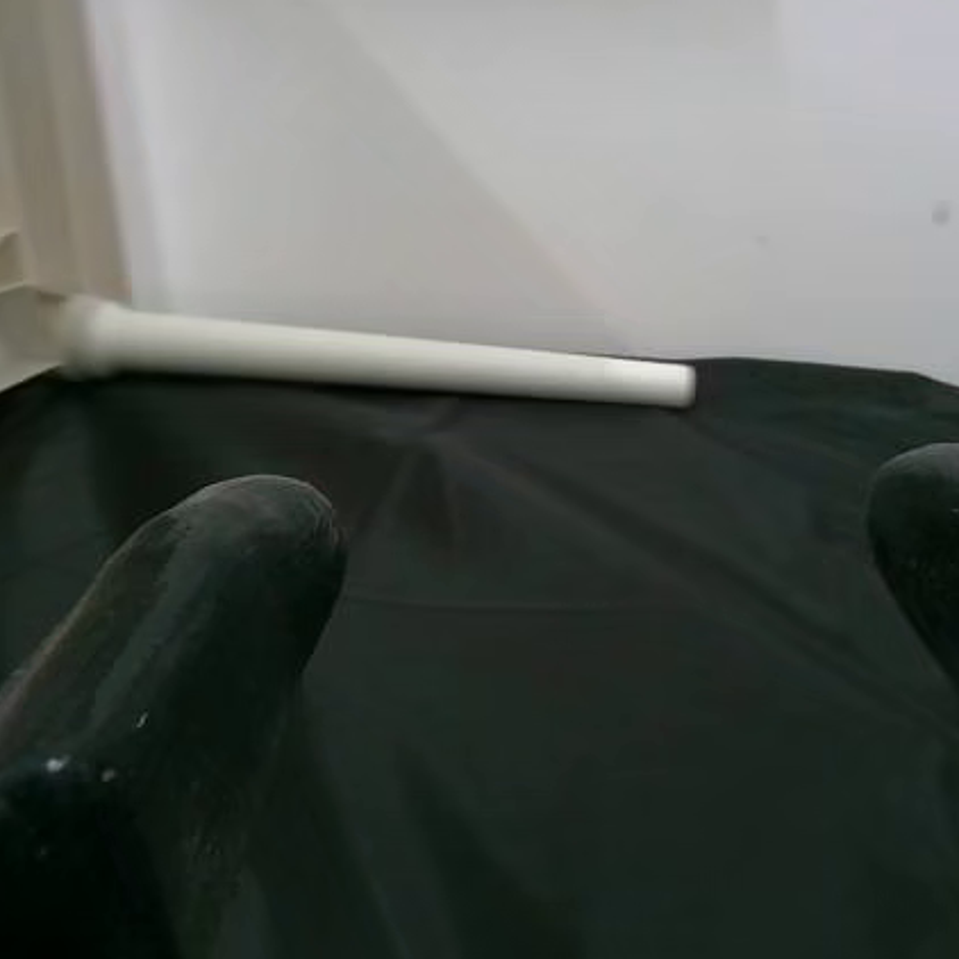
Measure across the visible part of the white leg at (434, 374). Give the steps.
Actual span ~ 38.3 cm
Edges: (54, 333), (689, 403)
Span in the image = sqrt((689 - 54)**2 + (403 - 333)**2) = 639 px
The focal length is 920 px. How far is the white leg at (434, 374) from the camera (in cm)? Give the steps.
Distance = focal length * actual span / span in the image = 920 * 38.3 / 639 = 55.1 cm
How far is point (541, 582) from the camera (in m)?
0.378
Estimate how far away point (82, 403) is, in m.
0.518
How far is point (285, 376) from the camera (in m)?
0.563
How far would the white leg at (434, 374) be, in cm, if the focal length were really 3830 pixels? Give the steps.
Distance = focal length * actual span / span in the image = 3830 * 38.3 / 639 = 229.6 cm
